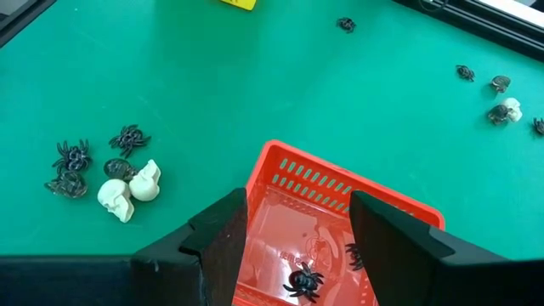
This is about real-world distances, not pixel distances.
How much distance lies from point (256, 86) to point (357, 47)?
0.169m

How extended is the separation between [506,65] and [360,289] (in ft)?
1.486

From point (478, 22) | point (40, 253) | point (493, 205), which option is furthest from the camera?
point (478, 22)

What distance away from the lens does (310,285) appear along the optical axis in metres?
0.221

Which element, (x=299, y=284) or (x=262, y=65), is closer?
(x=299, y=284)

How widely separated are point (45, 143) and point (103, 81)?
0.077m

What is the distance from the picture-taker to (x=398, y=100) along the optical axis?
0.349 m

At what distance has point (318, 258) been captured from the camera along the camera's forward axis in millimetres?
234

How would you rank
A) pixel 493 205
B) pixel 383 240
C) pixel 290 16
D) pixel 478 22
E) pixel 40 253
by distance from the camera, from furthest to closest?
pixel 478 22, pixel 290 16, pixel 493 205, pixel 40 253, pixel 383 240

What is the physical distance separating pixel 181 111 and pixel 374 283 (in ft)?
0.783

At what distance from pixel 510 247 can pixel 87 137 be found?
0.429 meters

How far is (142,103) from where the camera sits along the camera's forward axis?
0.869ft

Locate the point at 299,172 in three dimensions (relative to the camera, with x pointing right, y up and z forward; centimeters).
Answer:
(2.0, -1.6, 22.9)

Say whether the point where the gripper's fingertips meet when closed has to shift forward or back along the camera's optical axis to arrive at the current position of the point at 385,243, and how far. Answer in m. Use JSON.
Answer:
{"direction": "back", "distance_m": 0.033}

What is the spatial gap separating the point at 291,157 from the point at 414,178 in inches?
6.40

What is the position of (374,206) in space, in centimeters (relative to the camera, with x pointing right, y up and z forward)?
(3.1, -1.7, 8.6)

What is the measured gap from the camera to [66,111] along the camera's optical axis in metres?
0.243

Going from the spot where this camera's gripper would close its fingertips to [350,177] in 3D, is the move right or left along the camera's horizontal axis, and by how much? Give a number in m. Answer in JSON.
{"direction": "right", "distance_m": 0.048}

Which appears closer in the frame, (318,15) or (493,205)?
(493,205)

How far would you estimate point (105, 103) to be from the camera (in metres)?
0.256

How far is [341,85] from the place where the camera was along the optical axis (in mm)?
339

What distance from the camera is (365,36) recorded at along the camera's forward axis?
0.394 m

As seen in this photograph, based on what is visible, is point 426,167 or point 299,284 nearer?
point 299,284

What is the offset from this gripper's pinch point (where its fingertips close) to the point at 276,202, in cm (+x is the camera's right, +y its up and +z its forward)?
(-1.0, -2.5, 13.8)

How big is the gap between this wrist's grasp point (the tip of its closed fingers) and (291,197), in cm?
14.4

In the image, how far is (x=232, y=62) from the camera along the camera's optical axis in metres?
0.315

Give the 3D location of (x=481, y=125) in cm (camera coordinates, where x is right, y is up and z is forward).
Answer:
(27.6, 3.9, 36.5)
